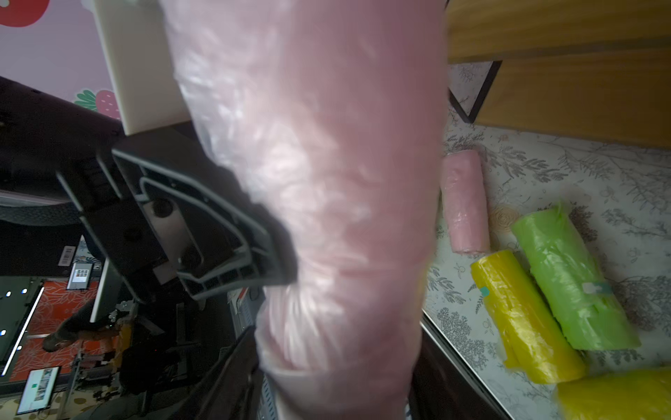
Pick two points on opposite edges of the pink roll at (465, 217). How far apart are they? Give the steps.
Actual span ≈ 14.3 cm
Edges: (458, 152), (470, 254)
Apparent span = √((470 - 458)² + (254 - 152)²) = 103 px
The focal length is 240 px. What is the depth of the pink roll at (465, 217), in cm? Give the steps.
Distance = focal length · actual span / apparent span = 240 · 14.3 / 103 = 33.3 cm
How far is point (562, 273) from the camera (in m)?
0.25
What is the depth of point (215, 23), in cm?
4.5
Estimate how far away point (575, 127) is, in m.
0.30
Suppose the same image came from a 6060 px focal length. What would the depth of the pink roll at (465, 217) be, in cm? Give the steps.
Distance = focal length · actual span / apparent span = 6060 · 14.3 / 103 = 841.3 cm
